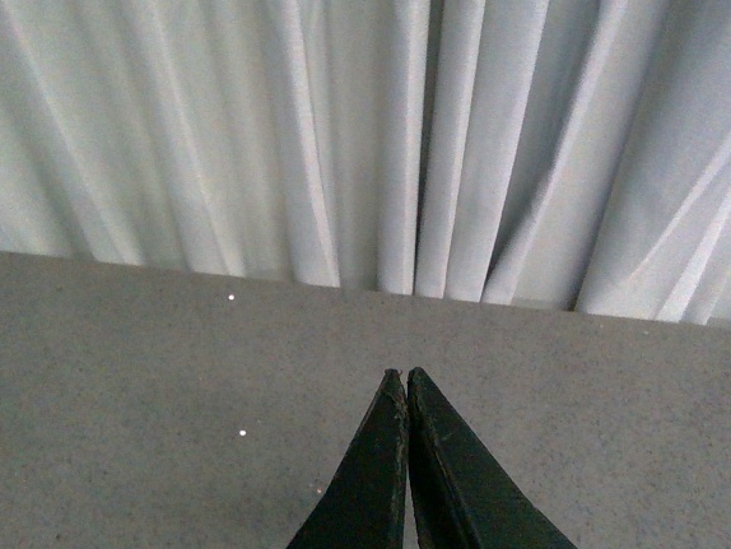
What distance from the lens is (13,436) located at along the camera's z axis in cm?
42.9

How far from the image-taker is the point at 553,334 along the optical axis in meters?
0.52

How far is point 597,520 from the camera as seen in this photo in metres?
0.36

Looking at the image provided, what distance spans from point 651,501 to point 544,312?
0.22m

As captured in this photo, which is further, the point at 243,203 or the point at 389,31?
the point at 243,203

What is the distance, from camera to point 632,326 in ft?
1.71

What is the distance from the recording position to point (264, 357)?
0.50 m

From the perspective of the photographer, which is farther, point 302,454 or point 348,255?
point 348,255

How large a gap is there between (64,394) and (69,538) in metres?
0.15

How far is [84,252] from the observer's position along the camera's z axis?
665 millimetres

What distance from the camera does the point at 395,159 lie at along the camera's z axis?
48.2 centimetres

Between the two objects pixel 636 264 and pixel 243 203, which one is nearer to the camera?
pixel 636 264

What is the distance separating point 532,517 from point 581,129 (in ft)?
1.39

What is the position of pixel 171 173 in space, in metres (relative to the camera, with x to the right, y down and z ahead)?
(-0.212, -0.110, 0.552)

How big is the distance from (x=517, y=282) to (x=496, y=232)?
0.08 metres

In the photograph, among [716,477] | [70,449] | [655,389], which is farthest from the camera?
[655,389]

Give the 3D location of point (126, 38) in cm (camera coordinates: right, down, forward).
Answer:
(-22.8, -22.5, 47.7)

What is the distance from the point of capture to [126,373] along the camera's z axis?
488 millimetres

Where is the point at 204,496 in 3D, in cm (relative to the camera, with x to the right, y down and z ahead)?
(-12.1, 16.7, 38.0)

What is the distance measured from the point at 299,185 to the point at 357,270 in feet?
0.45

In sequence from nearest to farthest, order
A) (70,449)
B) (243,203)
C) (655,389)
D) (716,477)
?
(716,477) → (70,449) → (655,389) → (243,203)

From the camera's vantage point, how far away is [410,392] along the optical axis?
0.09 metres

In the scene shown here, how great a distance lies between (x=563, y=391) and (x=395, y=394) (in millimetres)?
413
